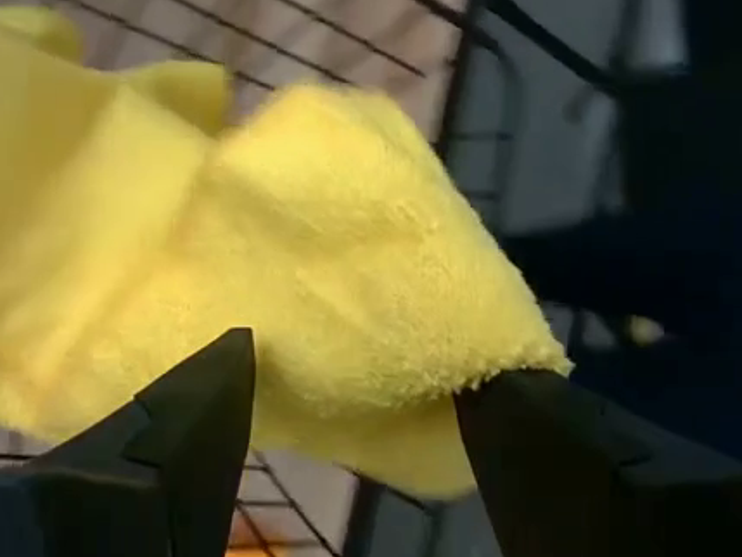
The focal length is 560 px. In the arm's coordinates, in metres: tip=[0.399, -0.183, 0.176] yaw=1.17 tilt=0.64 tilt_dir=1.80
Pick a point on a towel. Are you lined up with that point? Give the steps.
Towel: pixel (346, 307)
Where the gripper would land, going straight down: (360, 360)
Error right in the image ≈ -0.007 m
Error up in the image ≈ 0.010 m
Image right, in the arm's axes = (cos(yaw), sin(yaw)) = (cos(1.17), sin(1.17)) = (0.390, 0.921)
Image up, in the arm's axes = (-sin(yaw), cos(yaw)) = (-0.921, 0.390)
Move = error right × image right + error up × image up = -0.007 × (0.390, 0.921) + 0.010 × (-0.921, 0.390) = (-0.012, -0.003) m
Goal = tip + move = (0.399, -0.183) + (-0.012, -0.003) = (0.387, -0.186) m
Length of the move = √((-0.012)² + (-0.003)²) = 0.012 m
Lined up (within 0.02 m)? 0.012 < 0.02, so yes
